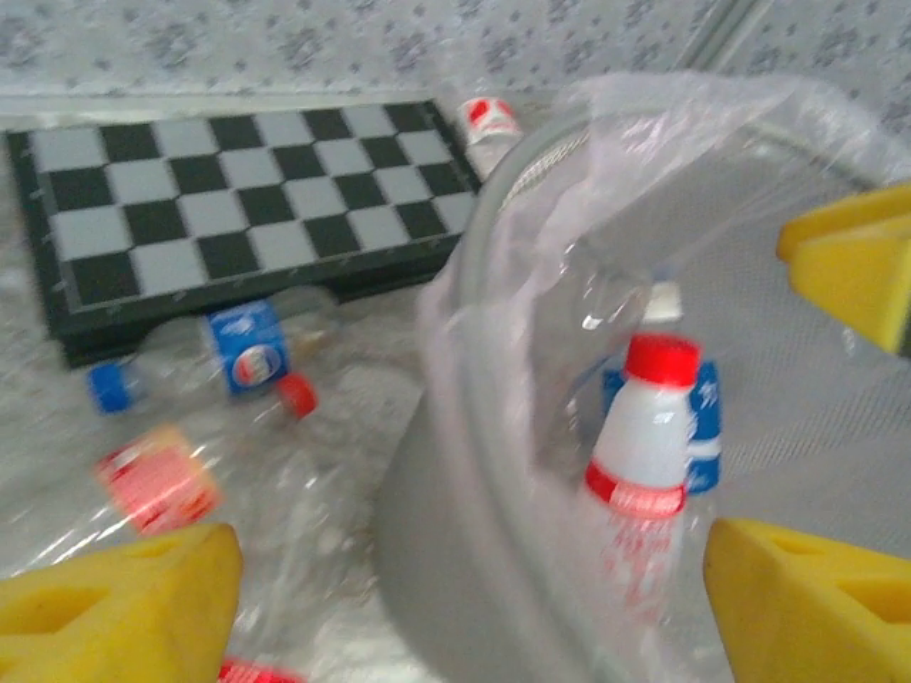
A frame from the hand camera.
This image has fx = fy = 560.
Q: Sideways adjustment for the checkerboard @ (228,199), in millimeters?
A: About 185 mm to the left.
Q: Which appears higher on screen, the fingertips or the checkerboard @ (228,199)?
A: In the photo, the checkerboard @ (228,199) appears higher than the fingertips.
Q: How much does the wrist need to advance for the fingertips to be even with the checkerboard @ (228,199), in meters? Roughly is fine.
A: 0.36 m more.
